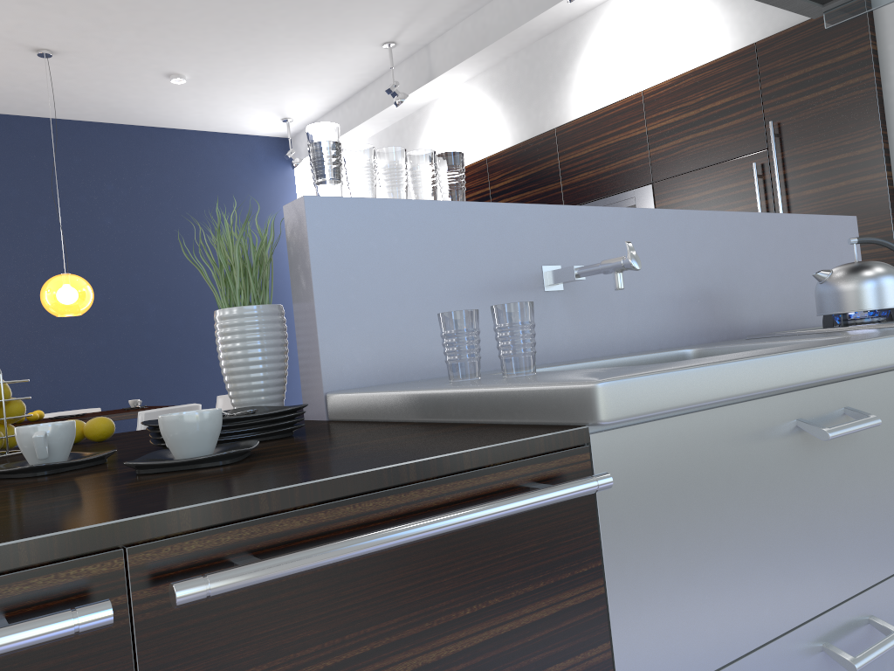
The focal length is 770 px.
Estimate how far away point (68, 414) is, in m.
5.58
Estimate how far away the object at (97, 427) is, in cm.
159.1
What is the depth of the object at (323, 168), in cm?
161.9
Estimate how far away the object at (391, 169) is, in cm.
171.4
